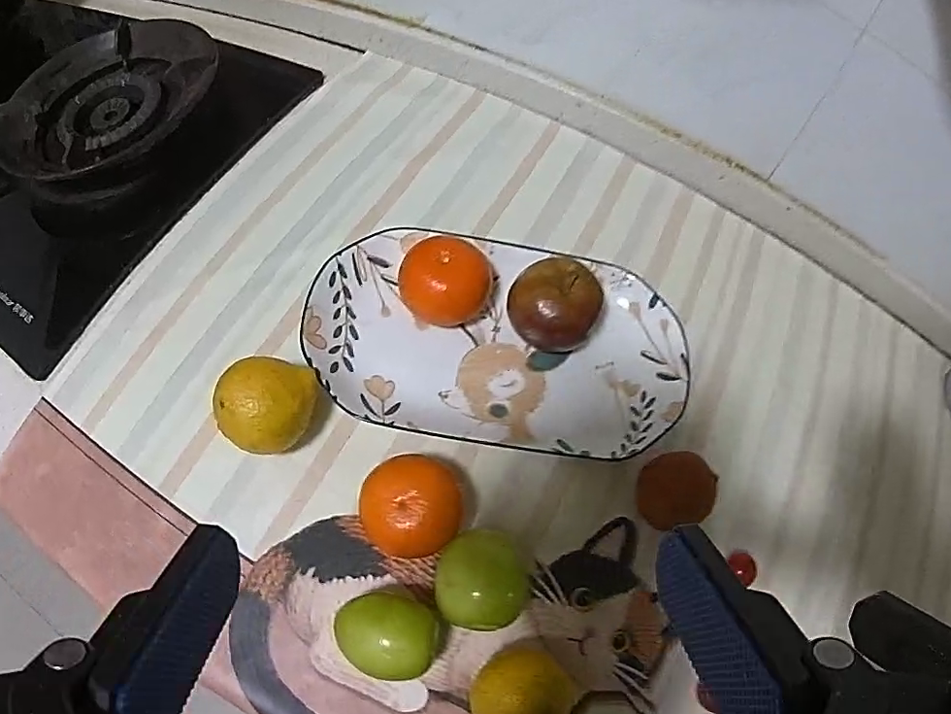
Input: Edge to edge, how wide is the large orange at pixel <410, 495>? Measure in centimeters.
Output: about 6.2cm
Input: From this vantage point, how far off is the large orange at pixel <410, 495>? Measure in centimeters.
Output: about 33.6cm
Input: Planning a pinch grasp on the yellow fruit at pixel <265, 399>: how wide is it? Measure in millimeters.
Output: about 63mm
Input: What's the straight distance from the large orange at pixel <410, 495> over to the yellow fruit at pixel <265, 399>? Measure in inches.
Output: about 4.1in
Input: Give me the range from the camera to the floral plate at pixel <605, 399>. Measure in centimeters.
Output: about 41.4cm
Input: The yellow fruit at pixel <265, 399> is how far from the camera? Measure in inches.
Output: about 13.5in
